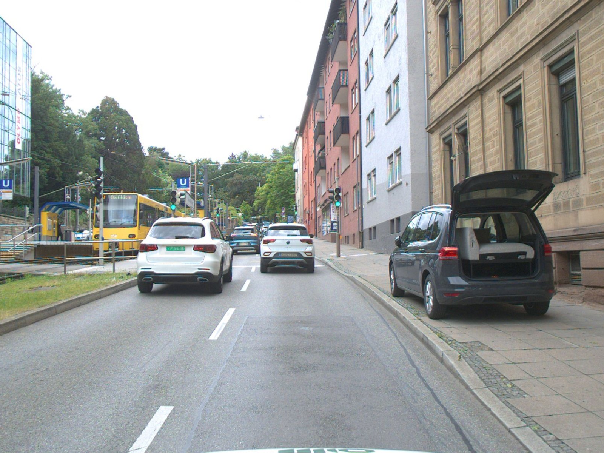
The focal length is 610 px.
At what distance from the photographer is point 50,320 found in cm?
972

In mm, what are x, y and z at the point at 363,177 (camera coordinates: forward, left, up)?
(32316, -3263, 2446)

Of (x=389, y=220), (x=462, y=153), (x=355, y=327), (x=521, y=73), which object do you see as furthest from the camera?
(x=389, y=220)

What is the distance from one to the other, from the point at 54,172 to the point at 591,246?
205ft

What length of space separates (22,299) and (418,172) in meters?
14.7

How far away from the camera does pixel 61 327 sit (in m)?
9.12

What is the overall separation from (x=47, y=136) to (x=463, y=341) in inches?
2619

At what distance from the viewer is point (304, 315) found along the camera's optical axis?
10.8 meters

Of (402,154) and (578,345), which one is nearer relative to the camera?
(578,345)

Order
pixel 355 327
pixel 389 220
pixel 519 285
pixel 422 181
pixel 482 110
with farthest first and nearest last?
1. pixel 389 220
2. pixel 422 181
3. pixel 482 110
4. pixel 355 327
5. pixel 519 285

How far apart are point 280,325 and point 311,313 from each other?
56.0 inches

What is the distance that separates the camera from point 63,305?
33.9 ft

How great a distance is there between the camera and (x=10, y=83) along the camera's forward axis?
181 feet

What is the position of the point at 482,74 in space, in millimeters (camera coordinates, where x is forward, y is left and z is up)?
(14914, -4411, 3524)

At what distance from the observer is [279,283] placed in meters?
16.2

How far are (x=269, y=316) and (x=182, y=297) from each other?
3290mm

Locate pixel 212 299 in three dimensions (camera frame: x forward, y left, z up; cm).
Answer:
(1284, 189, -146)

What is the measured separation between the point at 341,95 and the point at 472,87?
23.7 metres

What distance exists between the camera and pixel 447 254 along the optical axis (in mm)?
8709

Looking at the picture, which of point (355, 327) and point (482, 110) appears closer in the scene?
point (355, 327)

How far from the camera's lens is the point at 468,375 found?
6.24 m

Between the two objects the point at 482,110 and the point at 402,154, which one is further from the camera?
the point at 402,154

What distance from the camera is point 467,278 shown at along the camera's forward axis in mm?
8563
